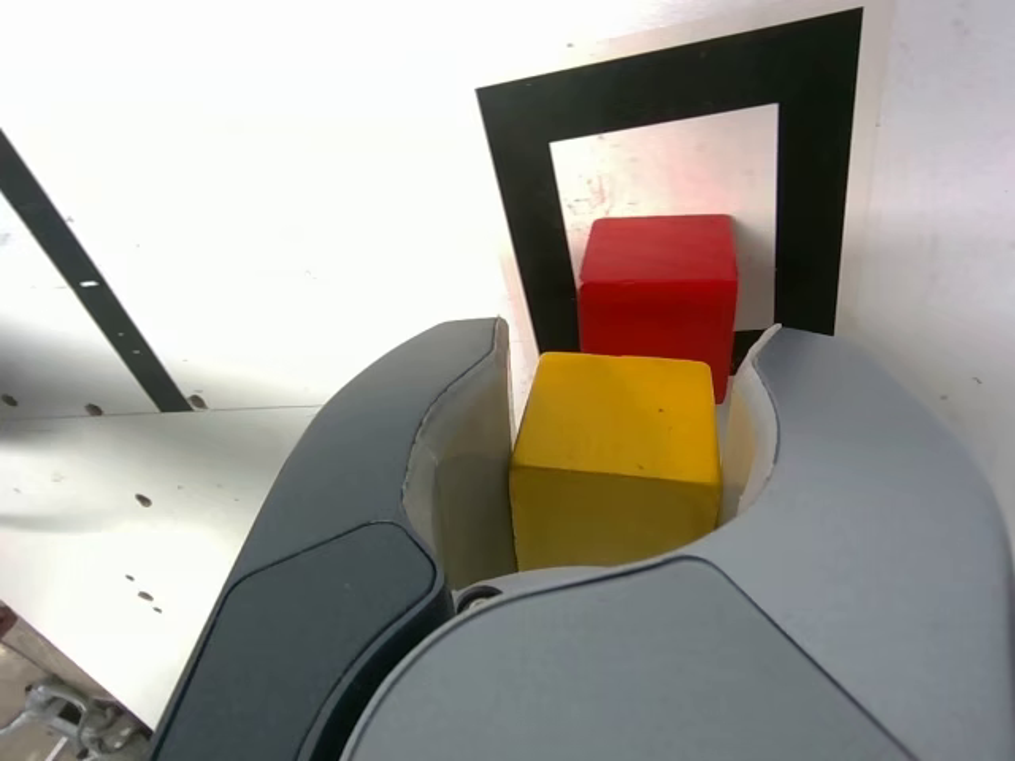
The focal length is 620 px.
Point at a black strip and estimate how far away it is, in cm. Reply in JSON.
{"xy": [86, 287], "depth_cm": 25.2}
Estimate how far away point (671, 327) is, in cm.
16.0
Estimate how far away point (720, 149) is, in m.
0.170
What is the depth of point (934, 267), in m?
0.177
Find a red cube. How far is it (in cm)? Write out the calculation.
Position in the image: (660, 300)
Endpoints: (579, 308), (736, 308)
Apparent size = 736 - 579 = 157 px
True size ≈ 3.9 cm
Depth = focal length · true size / apparent size = 620 · 3.9 / 157 = 15.4 cm
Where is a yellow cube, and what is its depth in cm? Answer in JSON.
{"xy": [616, 457], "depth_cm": 11.4}
